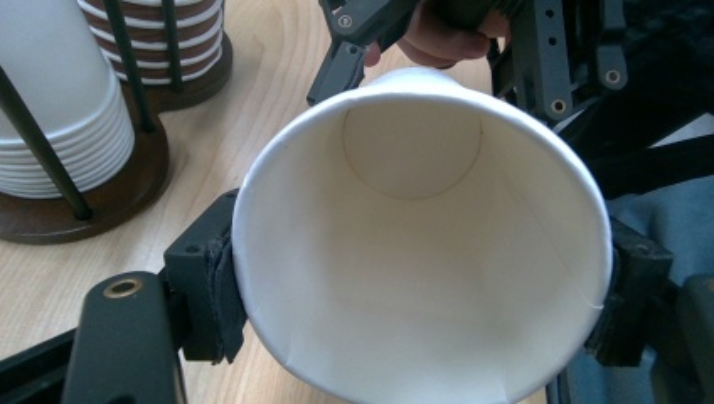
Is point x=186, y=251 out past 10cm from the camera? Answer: Nope.
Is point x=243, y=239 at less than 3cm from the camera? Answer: Nope.
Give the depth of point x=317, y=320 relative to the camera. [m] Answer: The depth is 0.078m.
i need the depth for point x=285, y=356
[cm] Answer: 7.1cm from the camera.
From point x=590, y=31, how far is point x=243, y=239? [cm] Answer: Looks like 13.4cm.
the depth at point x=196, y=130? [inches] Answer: About 9.7in from the camera.
